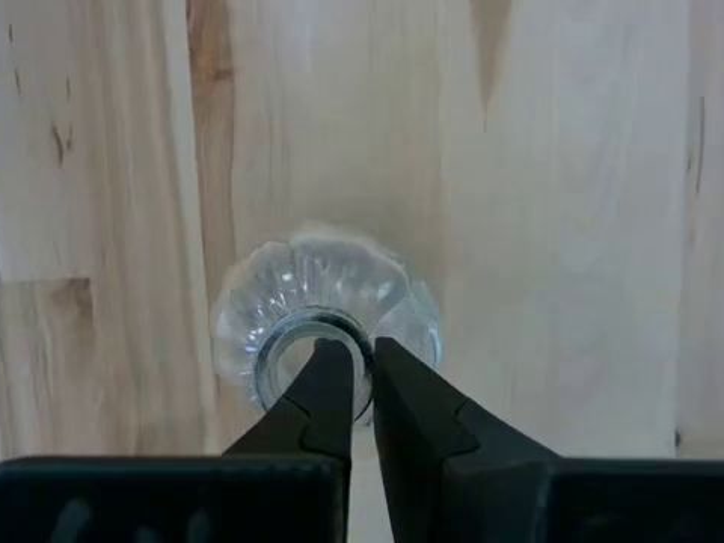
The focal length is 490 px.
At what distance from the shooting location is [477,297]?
0.191m

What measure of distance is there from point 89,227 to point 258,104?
7.8 centimetres

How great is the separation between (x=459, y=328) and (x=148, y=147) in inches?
5.33

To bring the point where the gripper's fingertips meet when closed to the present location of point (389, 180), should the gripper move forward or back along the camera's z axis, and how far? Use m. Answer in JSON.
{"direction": "forward", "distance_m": 0.073}

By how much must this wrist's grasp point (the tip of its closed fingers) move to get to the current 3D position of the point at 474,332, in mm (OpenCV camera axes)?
(42, 3, 82)

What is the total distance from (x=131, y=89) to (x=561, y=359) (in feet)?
0.629

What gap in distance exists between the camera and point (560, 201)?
0.619 feet

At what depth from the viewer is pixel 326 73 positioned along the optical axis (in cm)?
17.7

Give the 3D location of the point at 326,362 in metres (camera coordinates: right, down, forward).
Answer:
(-0.007, 0.017, 0.089)

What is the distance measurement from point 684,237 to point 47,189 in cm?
24.0

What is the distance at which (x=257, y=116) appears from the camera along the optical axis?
17.7cm

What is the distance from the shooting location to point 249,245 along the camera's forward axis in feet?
0.596

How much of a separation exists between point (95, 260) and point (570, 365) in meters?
0.188

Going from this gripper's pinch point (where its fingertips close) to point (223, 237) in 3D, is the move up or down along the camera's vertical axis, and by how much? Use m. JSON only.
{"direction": "up", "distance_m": 0.033}

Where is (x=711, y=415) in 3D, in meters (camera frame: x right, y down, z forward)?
(0.137, 0.057, 0.203)

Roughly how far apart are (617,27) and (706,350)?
4.99 inches

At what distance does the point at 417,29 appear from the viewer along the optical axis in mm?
178

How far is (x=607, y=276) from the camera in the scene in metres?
0.193

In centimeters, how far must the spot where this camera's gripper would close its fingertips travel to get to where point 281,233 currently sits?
8.6

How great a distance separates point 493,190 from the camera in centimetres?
18.7

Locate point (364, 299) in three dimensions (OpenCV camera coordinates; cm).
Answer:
(0.0, 0.7, 13.1)

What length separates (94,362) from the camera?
0.596 ft
